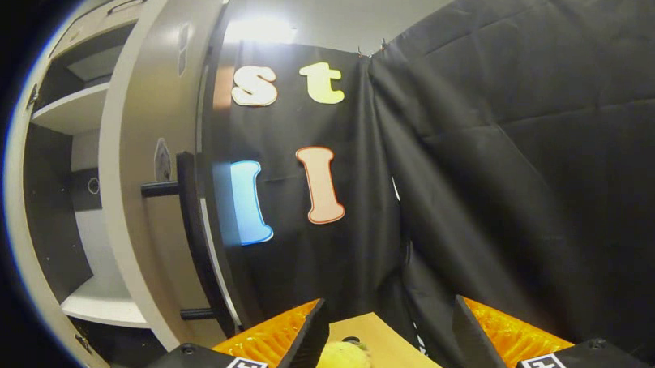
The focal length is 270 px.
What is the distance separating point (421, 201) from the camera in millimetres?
852

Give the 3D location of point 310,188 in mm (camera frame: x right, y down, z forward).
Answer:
(-58, 17, 885)

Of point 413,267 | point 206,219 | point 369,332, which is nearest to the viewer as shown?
point 206,219

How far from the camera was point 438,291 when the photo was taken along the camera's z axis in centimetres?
81.9

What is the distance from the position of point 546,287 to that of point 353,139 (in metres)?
0.91

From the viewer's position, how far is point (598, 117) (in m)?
0.29

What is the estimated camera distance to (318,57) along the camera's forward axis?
105.6cm

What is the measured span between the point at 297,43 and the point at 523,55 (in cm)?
94.3

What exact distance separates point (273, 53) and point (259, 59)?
87 millimetres

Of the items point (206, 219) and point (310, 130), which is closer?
point (206, 219)

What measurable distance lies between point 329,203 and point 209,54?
691mm

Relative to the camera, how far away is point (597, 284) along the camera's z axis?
0.973 ft

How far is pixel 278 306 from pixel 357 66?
1202 mm

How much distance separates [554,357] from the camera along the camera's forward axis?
43 millimetres

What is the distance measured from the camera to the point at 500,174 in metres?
0.57

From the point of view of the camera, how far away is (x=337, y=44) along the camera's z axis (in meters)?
1.28

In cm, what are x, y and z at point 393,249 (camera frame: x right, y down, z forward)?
(24.9, 28.8, 94.5)

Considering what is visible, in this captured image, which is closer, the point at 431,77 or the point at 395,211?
the point at 431,77

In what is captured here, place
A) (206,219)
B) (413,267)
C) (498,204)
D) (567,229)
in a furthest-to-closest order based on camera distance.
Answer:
(413,267) → (498,204) → (567,229) → (206,219)

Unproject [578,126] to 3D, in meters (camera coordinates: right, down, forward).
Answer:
(0.530, -0.156, 0.349)

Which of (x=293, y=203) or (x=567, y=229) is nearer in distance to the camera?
(x=567, y=229)

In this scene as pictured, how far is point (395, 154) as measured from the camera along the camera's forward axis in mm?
956

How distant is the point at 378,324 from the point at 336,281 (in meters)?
0.23
